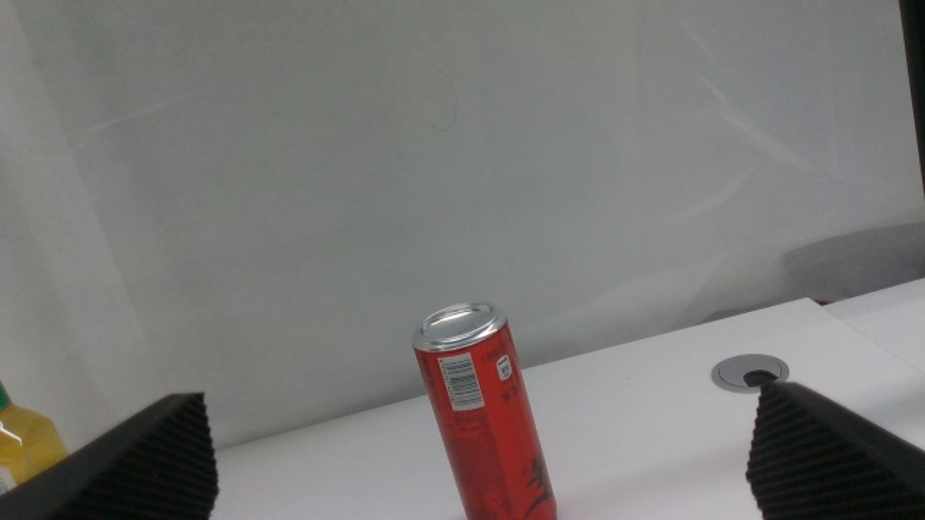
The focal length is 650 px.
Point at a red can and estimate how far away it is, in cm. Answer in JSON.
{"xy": [464, 345], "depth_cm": 33.6}
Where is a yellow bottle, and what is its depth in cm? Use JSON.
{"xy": [33, 449], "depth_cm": 44.7}
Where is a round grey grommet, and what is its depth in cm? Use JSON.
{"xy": [746, 370], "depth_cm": 50.1}
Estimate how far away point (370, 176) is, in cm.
56.4
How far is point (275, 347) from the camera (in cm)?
59.8
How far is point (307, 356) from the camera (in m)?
0.60
